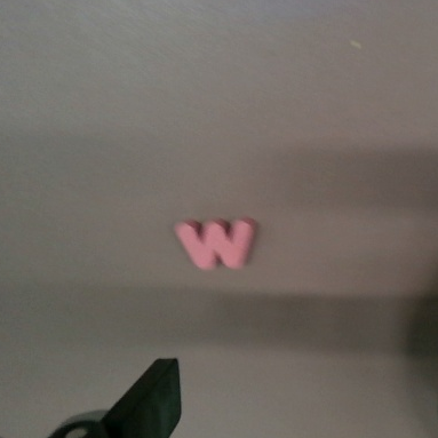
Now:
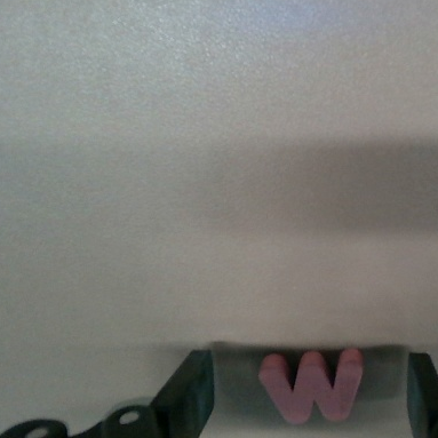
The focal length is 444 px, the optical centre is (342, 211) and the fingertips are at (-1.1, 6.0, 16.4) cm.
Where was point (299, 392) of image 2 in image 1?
[205, 243]
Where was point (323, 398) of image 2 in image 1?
[224, 250]
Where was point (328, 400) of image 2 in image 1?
[226, 250]
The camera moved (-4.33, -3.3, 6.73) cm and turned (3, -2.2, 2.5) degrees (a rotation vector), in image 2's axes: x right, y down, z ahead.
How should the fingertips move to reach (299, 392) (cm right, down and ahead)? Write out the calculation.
In image 1: (205, 243)
Lens distortion: small
With the camera's turn undone = (205, 243) rotated by (-3, 2.2, -2.5) degrees = (225, 272)
Disparity in y = 272 − 392 = -120 px
Pixels from centre = 272 − 211 = 61 px
Depth = (focal length × move down − pixels from centre × move ahead) ÷ disparity = (444 × (-3.3) − 61 × 6.73) ÷ (-120) = (-1465.2 − 410.53) ÷ (-120) = -1875.73 ÷ (-120) = 15.6 cm
Right of the camera = (x − centre x) × depth ÷ focal length = (299 − 342) × 15.6 ÷ 444 = -1.5 cm
Down from the camera = (y − centre y) × depth ÷ focal length = (392 − 211) × 15.6 ÷ 444 = 6.4 cm
Offset = (right, down, depth) − fingertips = (-1.5, 6.4, 15.6) − (-1.1, 6.0, 16.4) = (-0.4, 0.4, -0.8) cm
Between the fingers? yes
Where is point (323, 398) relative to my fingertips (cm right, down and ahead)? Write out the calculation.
In image 1: (224, 250)
Lens distortion: small
With the camera's turn undone = (224, 250) rotated by (-3, 2.2, -2.5) degrees = (244, 278)
Disparity in y = 278 − 398 = -120 px
Pixels from centre = 278 − 211 = 67 px
Depth = (focal length × move down − pixels from centre × move ahead) ÷ disparity = (444 × (-3.3) − 67 × 6.73) ÷ (-120) = (-1465.2 − 450.91) ÷ (-120) = -1916.11 ÷ (-120) = 16.0 cm
Right of the camera = (x − centre x) × depth ÷ focal length = (323 − 342) × 16.0 ÷ 444 = -0.7 cm
Down from the camera = (y − centre y) × depth ÷ focal length = (398 − 211) × 16.0 ÷ 444 = 6.7 cm
Offset = (right, down, depth) − fingertips = (-0.7, 6.7, 16.0) − (-1.1, 6.0, 16.4) = (0.4, 0.7, -0.4) cm
Between the fingers? yes
